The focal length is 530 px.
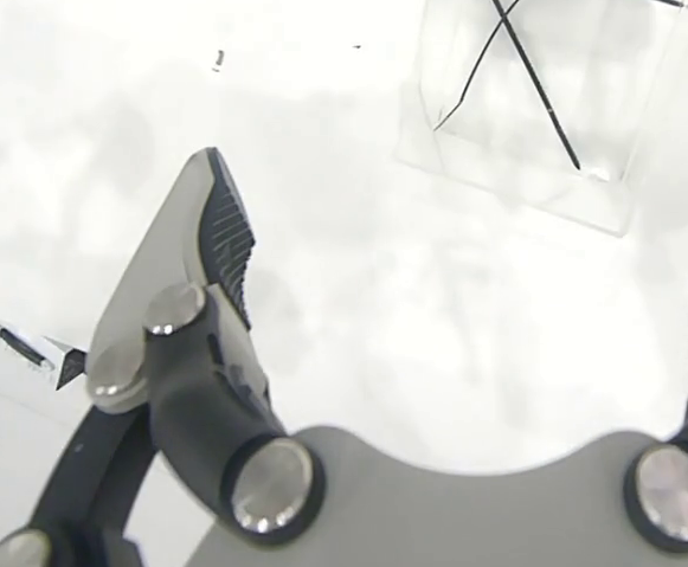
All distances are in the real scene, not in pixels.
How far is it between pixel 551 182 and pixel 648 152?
0.143ft

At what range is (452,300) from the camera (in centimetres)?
27.2

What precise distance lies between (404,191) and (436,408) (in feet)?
0.40

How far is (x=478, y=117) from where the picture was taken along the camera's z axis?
21.8cm

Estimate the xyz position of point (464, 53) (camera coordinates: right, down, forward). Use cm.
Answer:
(4.9, -9.6, 20.6)

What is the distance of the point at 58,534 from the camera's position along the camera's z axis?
86 millimetres

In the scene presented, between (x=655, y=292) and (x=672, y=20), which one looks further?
(x=655, y=292)

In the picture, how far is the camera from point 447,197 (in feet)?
0.80

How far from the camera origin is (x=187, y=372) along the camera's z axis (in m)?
0.09

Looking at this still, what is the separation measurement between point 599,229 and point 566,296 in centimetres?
3.8

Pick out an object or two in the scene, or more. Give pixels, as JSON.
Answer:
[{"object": "clear tray", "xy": [526, 206]}]

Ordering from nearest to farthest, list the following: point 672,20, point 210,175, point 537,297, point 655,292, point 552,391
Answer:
1. point 210,175
2. point 672,20
3. point 655,292
4. point 537,297
5. point 552,391

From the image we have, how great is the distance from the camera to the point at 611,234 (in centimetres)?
21.6

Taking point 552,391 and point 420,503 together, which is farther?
point 552,391

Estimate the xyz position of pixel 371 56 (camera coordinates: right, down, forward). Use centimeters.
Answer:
(1.0, -10.1, 22.8)

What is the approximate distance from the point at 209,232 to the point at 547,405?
220 mm

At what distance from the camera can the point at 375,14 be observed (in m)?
0.22

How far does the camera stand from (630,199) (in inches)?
8.02
